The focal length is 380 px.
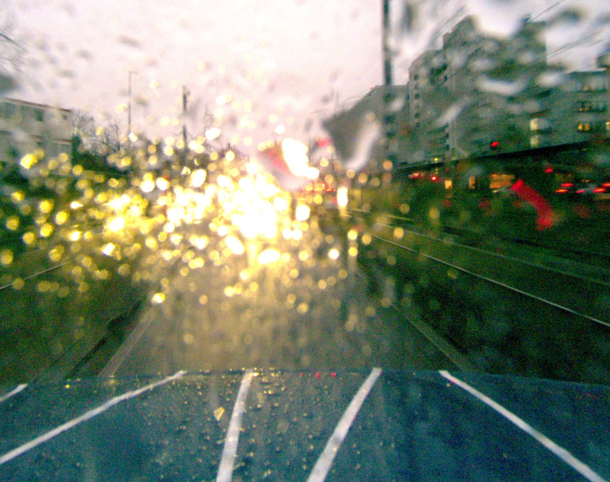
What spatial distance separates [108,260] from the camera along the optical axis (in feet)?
20.5

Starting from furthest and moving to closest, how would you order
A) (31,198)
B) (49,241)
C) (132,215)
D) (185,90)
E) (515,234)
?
(185,90) > (515,234) > (132,215) > (49,241) > (31,198)

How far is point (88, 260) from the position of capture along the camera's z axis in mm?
5416

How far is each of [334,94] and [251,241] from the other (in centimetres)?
1059

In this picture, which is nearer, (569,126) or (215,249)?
(215,249)

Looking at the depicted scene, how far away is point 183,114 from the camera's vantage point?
46.5 ft

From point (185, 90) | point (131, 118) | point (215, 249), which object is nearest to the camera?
point (215, 249)

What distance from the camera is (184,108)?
14.1 meters

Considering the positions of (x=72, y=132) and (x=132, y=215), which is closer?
(x=132, y=215)

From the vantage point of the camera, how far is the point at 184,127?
46.7ft

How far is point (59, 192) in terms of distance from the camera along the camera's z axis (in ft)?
16.0

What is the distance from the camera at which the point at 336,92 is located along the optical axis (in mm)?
17761

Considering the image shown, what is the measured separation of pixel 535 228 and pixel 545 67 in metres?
88.7

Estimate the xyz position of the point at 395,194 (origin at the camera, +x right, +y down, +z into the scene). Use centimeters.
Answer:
(157, -87, 712)

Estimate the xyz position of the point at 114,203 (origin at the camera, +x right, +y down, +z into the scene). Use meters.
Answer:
(-3.77, -0.69, 6.96)

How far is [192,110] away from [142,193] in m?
6.79

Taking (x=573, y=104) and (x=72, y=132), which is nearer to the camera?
(x=72, y=132)

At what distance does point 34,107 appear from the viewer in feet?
90.1

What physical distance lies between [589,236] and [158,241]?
10237mm

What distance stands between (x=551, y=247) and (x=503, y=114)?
85.6 meters

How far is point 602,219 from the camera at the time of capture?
13.8 meters

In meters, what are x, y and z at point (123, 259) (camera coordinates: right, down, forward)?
(-3.53, 0.37, 7.01)

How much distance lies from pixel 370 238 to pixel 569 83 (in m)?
82.6
